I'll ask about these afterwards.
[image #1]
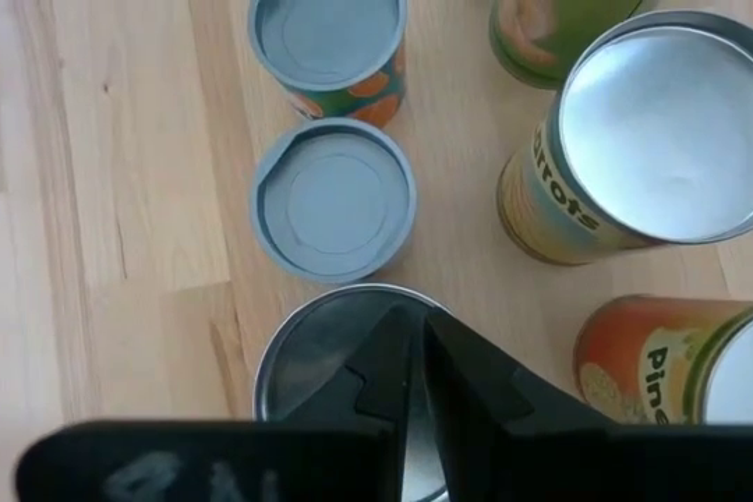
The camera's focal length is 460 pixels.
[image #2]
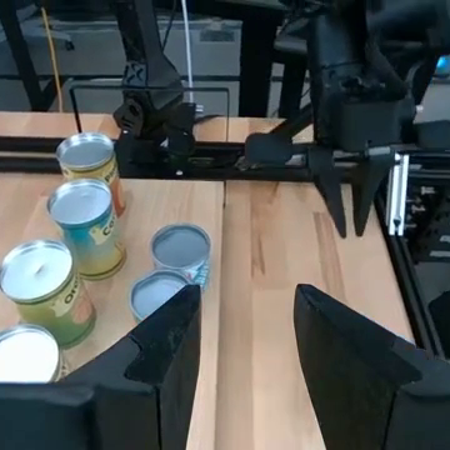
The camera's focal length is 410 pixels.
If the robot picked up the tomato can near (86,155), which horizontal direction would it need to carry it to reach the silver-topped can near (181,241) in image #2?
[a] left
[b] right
b
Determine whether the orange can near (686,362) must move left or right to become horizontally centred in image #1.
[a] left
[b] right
a
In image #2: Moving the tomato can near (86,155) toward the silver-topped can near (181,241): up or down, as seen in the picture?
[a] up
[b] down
b
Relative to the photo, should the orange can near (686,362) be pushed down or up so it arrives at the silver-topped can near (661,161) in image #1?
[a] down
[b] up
b
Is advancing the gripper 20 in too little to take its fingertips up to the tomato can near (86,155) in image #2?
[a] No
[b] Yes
a
